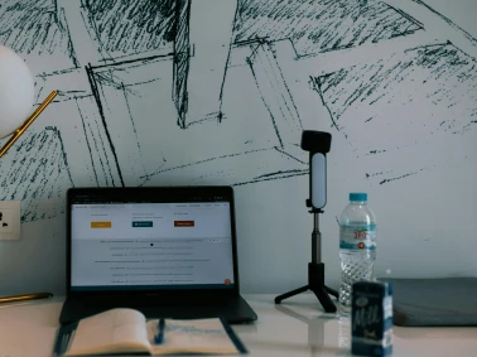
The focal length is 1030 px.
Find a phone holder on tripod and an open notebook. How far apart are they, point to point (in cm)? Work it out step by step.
Phone holder on tripod: at (316, 208), depth ≈ 194.6 cm
Open notebook: at (145, 337), depth ≈ 165.1 cm
Offset across the image ≈ 37.9 cm
Depth offset = 194.6 - 165.1 = 29.5 cm
Total distance = √(offset across the image² + depth offset²) = √(37.9² + 29.5²) = 48.0 cm
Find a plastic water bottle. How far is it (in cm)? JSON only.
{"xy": [356, 246], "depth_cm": 192.6}
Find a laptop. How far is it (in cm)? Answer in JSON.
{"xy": [154, 254], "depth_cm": 199.3}
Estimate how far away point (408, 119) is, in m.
2.09
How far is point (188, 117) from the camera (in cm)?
209.8
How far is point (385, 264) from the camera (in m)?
2.10
